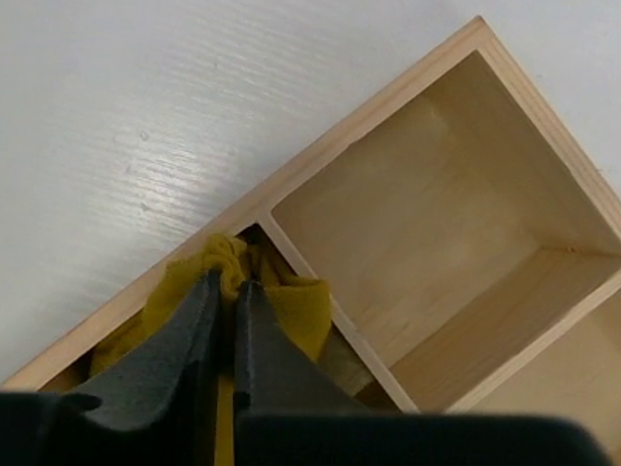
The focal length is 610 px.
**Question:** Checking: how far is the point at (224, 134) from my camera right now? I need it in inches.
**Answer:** I'd estimate 8.2 inches.

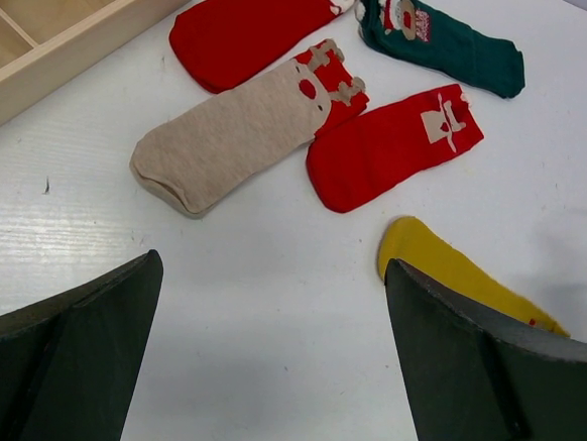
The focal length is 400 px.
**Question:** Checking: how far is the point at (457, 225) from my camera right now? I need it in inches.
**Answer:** I'd estimate 18.2 inches.

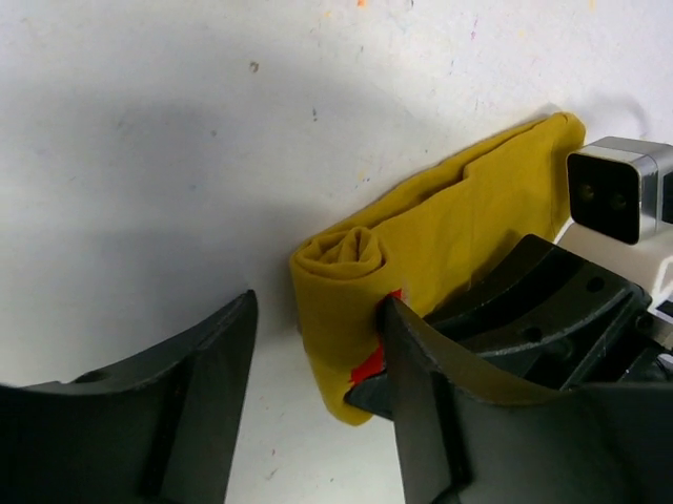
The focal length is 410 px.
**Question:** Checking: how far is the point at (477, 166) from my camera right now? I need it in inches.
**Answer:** I'd estimate 7.3 inches.

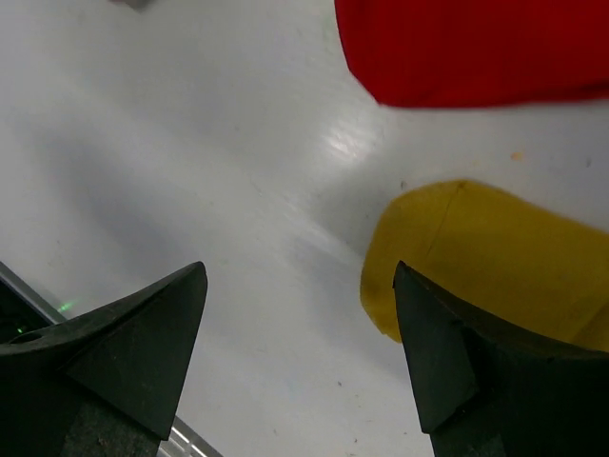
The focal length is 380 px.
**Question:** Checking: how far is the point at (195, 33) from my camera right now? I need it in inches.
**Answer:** I'd estimate 7.0 inches.

